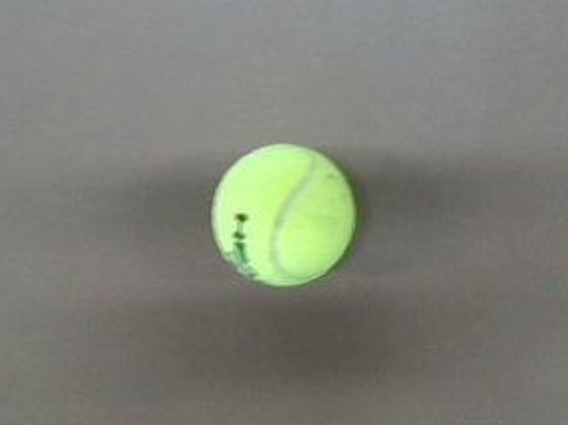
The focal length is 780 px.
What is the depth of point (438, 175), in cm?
38.9
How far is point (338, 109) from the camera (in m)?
0.387
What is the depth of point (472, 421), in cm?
40.8
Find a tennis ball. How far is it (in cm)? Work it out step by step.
Location: (284, 213)
Edges: (213, 215), (354, 215)
Span in pixels = 354 - 213 = 141 px
Actual span ≈ 6.4 cm
Distance from the camera = focal length * actual span / span in pixels = 780 * 6.4 / 141 = 35.4 cm
